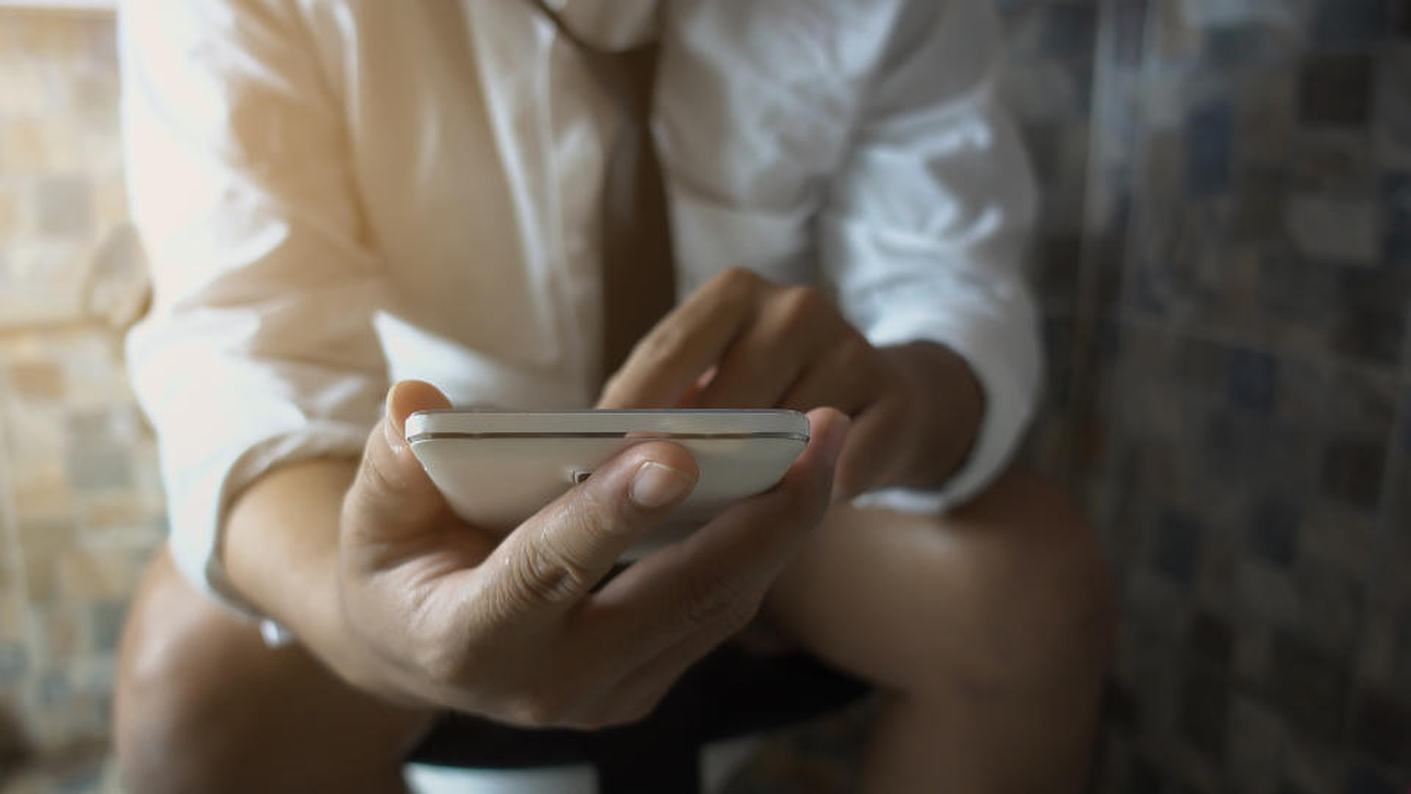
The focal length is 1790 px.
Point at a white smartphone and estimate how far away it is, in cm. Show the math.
Position in the image: (582, 441)
Edge pixels: (418, 459), (806, 444)
Size in pixels = √((806 − 418)² + (459 − 444)²) = 388 px
Actual size ≈ 7.4 cm
Distance from the camera = focal length × actual size / size in pixels = 1790 × 7.4 / 388 = 34.1 cm
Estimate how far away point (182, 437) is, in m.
0.469
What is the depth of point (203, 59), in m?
0.501
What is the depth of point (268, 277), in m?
0.499
